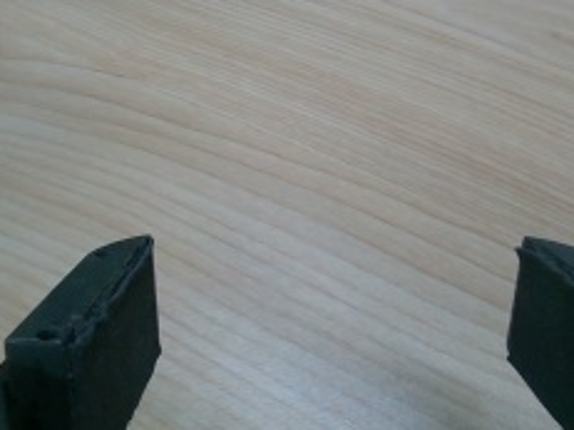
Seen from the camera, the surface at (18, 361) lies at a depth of 2.5 inches.
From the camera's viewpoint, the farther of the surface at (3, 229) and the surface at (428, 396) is the surface at (3, 229).
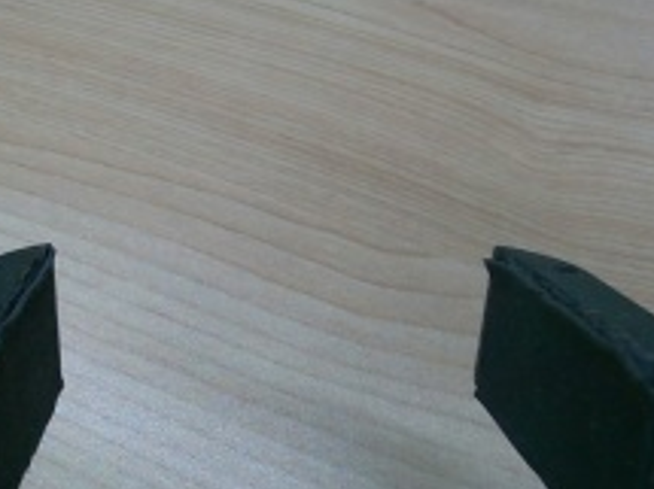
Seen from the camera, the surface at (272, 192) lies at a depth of 6.9 inches.
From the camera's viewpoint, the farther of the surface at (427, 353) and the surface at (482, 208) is the surface at (482, 208).
